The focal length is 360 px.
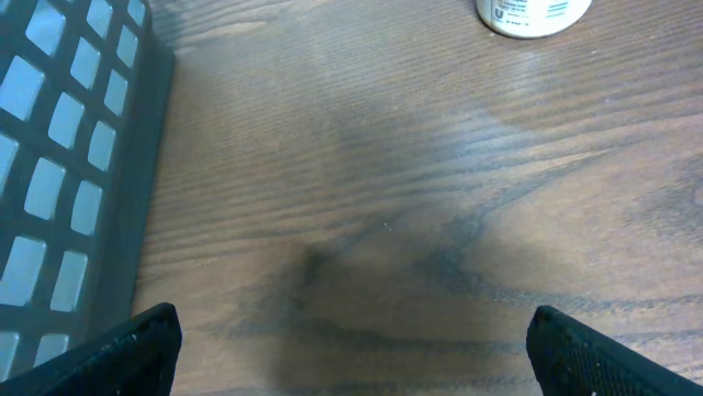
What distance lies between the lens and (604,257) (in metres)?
0.16

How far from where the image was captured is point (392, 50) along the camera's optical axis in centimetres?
23.7

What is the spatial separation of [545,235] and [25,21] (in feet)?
0.84

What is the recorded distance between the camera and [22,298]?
0.463 feet

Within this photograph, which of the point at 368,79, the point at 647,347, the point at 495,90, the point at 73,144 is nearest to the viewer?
the point at 647,347

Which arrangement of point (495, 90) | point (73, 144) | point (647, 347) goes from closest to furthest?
1. point (647, 347)
2. point (73, 144)
3. point (495, 90)

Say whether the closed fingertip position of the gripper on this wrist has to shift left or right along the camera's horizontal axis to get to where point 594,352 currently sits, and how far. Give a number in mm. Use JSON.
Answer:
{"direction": "right", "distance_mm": 48}

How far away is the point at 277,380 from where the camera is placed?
0.18m

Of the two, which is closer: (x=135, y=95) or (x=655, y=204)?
(x=655, y=204)

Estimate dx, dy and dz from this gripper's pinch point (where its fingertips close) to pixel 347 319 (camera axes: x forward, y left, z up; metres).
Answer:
(0.084, 0.002, -0.027)

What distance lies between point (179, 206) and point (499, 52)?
222 mm

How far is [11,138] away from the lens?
0.14 meters

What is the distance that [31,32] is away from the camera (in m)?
0.17

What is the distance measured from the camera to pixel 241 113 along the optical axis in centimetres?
24.4

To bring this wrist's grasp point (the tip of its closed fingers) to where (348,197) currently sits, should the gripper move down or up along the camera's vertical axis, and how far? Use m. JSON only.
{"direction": "up", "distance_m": 0.034}

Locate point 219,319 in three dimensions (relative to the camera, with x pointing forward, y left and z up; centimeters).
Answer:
(19.3, 7.3, -6.6)

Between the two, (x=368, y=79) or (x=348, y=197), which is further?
(x=368, y=79)

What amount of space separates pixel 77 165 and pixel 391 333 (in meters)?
0.17

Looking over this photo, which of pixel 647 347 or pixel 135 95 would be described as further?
pixel 135 95

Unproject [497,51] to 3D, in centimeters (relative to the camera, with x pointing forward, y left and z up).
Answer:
(21.9, -8.9, 9.1)

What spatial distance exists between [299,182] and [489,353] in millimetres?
135

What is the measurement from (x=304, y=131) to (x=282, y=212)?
0.181 feet

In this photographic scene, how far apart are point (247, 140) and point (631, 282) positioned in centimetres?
22.2

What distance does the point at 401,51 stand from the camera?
235mm

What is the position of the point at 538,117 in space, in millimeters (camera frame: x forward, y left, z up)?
(197, -103, 45)

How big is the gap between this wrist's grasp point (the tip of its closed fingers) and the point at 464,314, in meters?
0.09

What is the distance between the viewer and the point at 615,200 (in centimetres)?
17.2
